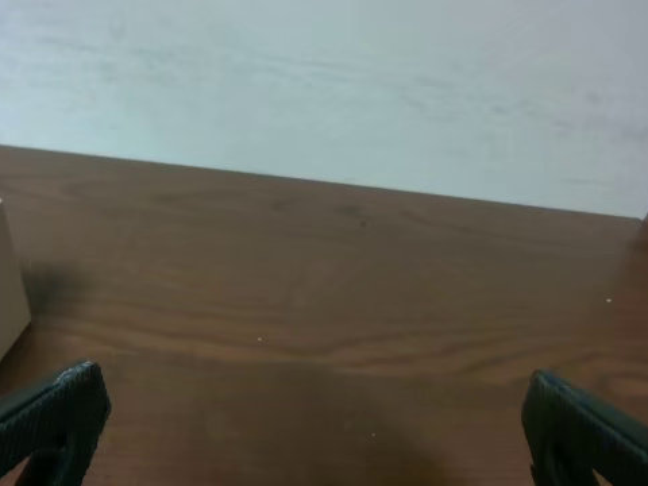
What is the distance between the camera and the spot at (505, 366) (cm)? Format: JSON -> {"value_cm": 35}
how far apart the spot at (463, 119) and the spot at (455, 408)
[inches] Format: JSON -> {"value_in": 16}
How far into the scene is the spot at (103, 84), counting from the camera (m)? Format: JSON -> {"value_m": 0.53}
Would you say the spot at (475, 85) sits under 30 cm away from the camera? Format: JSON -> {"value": false}
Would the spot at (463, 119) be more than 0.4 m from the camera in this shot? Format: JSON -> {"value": true}
